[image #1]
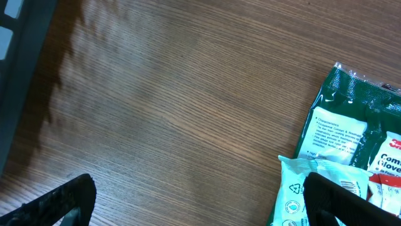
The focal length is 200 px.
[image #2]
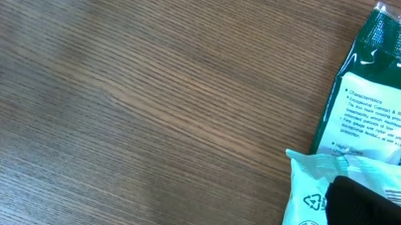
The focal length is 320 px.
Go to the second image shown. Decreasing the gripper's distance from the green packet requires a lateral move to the right.
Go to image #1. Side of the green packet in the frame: right.
